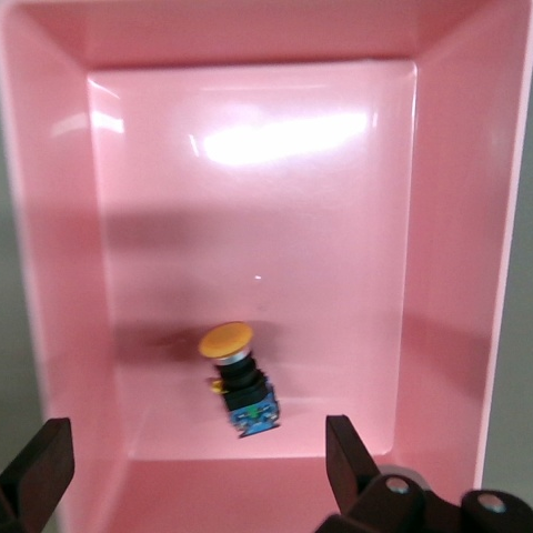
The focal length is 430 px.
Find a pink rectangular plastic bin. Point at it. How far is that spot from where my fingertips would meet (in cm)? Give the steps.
Where the fingertips would meet: at (199, 424), depth ≈ 16.4 cm
Pink rectangular plastic bin: at (293, 167), depth ≈ 29.5 cm
Ahead = object depth - fingertip depth = 29.5 - 16.4 = 13.1 cm
Right of the fingertips ≈ 5.6 cm
Down from the fingertips ≈ -12.9 cm
Straight-line distance = √(ahead² + right² + down²) = √(13.1² + 5.6² + (-12.9)²) = 19.2 cm
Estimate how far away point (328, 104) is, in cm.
28.5
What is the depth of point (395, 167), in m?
0.29
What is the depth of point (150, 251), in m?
0.31
